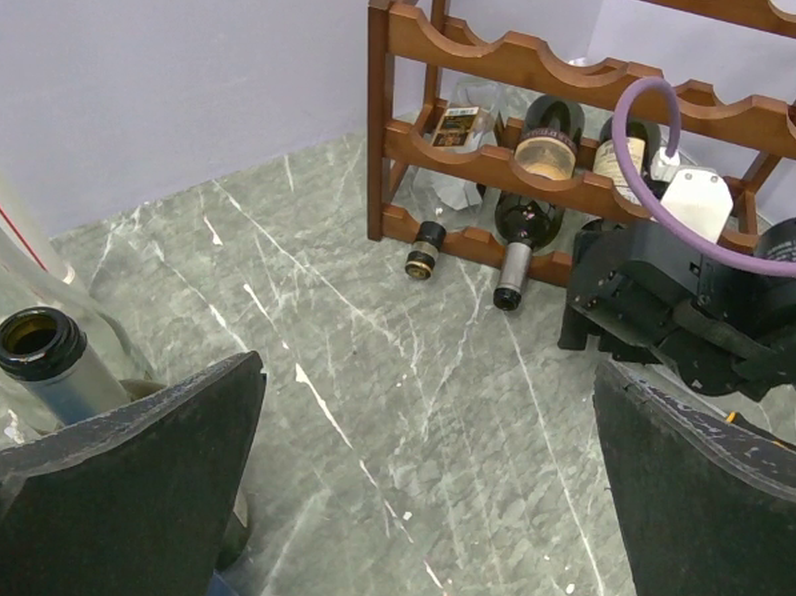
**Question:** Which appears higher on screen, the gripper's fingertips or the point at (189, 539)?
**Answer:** the gripper's fingertips

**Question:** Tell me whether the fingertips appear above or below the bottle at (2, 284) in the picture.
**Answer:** below

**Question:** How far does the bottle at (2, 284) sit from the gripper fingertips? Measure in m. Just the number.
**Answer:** 0.271

